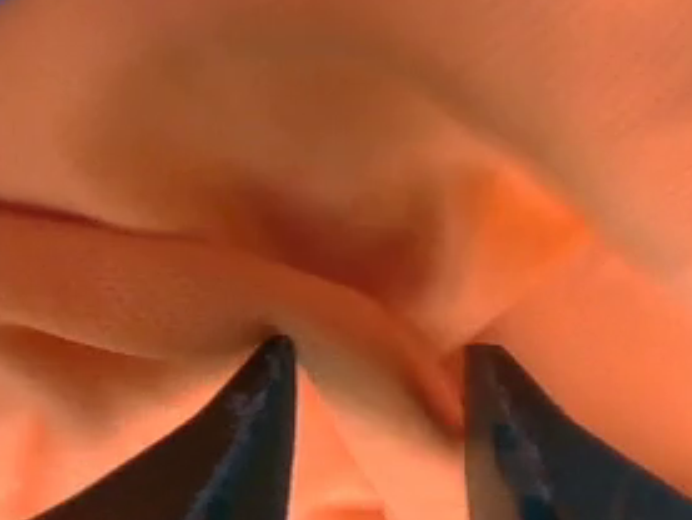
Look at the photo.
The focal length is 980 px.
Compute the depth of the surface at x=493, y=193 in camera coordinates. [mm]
153 mm
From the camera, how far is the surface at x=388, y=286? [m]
0.157 m
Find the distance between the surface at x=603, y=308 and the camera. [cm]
19.4 cm
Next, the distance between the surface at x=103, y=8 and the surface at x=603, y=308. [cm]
11.4 cm
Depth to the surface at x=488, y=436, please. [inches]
4.1 in
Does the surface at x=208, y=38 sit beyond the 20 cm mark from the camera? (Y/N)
N
